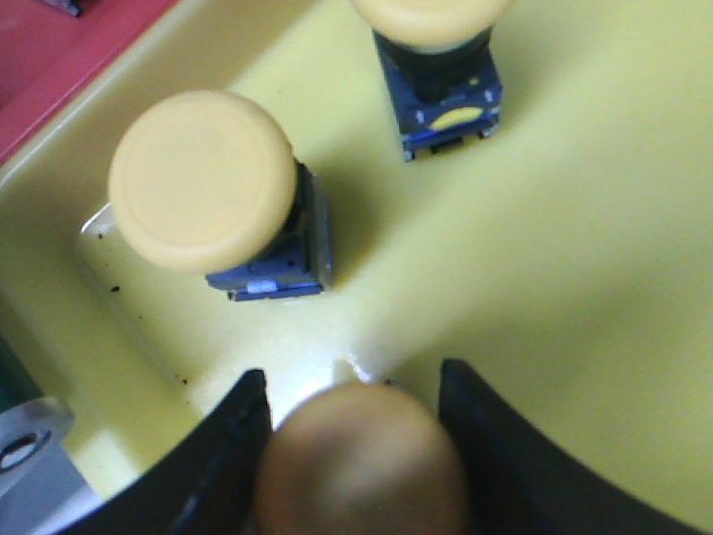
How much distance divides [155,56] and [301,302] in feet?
0.29

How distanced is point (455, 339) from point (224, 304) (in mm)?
76

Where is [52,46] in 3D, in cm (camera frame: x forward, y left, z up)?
(21.2, 11.5, 8.4)

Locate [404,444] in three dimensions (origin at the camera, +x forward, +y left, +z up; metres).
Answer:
(0.092, -0.008, -0.029)

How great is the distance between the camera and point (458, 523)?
0.289ft

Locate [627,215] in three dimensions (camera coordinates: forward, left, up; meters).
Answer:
(0.173, -0.083, 0.016)

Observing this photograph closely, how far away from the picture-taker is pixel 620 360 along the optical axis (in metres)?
0.17

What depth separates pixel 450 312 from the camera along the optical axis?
17.5cm

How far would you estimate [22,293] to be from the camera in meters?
0.17

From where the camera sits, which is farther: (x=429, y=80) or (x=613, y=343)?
(x=613, y=343)

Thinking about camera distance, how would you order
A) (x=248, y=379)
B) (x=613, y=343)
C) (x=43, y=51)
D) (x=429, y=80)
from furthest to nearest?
(x=43, y=51) → (x=613, y=343) → (x=429, y=80) → (x=248, y=379)

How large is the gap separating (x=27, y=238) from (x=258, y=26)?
10.2 cm

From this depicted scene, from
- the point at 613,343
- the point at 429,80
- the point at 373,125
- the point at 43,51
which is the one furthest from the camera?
the point at 43,51

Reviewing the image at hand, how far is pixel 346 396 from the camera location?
0.10m

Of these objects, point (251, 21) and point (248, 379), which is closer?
point (248, 379)

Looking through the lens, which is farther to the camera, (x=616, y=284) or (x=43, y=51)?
(x=43, y=51)

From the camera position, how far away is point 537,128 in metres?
0.18

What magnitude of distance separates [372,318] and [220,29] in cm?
10.6

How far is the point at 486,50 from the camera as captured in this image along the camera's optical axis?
14.2cm

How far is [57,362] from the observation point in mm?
157

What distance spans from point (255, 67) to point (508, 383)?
136 mm

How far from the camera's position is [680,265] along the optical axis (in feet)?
0.55

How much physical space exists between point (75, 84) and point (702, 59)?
0.642 ft
